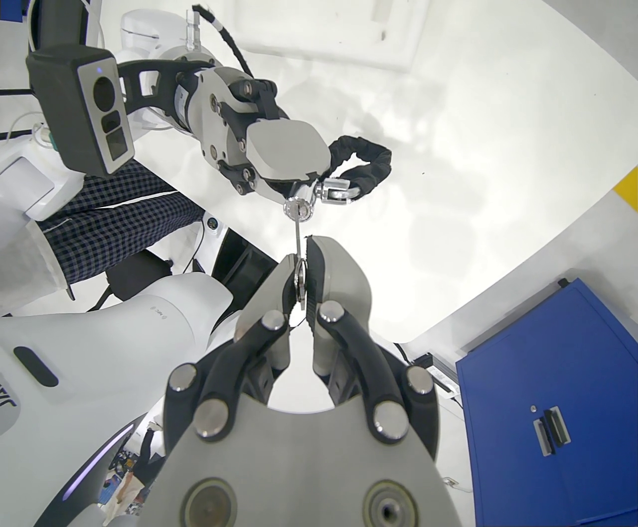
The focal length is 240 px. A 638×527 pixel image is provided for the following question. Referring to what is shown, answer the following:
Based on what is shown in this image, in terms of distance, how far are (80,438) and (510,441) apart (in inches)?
42.44

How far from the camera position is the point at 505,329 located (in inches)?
40.04

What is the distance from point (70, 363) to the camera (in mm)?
295

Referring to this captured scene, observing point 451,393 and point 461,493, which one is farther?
point 461,493

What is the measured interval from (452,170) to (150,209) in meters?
0.95

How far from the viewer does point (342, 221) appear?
0.49m

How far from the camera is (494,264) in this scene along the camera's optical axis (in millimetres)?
419

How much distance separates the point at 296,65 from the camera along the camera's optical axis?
39.0 centimetres

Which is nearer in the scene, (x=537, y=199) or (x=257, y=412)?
(x=257, y=412)

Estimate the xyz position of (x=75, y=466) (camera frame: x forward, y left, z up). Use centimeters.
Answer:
(22.9, 25.6, -22.8)

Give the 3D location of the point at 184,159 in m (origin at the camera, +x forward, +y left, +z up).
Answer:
(0.553, 0.298, 0.229)

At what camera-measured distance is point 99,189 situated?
28.41 inches

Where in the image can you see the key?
(298, 238)

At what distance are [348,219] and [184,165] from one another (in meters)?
0.41

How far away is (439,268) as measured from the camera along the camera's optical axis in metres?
0.46

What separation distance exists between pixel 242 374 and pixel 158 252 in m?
1.80

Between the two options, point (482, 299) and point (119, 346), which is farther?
point (482, 299)

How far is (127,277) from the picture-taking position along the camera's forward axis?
1103 mm
